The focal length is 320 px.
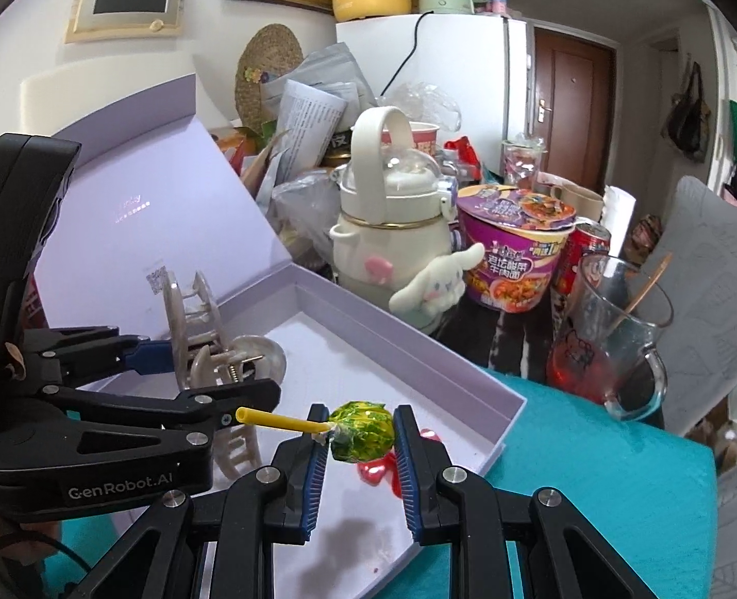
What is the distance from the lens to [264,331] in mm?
279

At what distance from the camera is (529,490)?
15.6 cm

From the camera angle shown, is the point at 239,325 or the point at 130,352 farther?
the point at 239,325

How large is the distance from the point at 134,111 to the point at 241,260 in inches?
8.15

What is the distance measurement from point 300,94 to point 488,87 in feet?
1.726

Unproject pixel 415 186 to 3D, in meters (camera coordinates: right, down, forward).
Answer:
(0.032, -0.076, 0.202)

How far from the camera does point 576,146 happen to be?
2.606 m

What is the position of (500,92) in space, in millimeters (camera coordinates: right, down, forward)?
(325, -519, 614)

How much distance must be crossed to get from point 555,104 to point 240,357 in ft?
12.300

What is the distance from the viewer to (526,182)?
52.4 centimetres

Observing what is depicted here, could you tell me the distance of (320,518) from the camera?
0.153m

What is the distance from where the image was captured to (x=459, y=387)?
0.186 m

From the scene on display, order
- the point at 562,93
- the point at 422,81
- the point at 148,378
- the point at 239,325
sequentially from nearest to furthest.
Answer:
the point at 148,378 → the point at 239,325 → the point at 422,81 → the point at 562,93

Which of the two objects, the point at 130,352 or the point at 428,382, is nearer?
the point at 130,352

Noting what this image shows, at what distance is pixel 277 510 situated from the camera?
0.209 ft

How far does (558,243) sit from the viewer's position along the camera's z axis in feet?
0.851

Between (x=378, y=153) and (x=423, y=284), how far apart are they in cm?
9.2

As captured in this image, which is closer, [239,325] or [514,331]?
[239,325]

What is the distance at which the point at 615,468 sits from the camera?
0.148m

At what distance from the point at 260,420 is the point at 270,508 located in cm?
2.4

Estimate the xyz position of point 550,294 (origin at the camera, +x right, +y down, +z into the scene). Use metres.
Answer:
(0.220, -0.010, 0.341)

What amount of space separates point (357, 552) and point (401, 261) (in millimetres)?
187

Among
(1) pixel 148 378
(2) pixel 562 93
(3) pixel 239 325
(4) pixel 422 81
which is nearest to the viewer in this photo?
(1) pixel 148 378
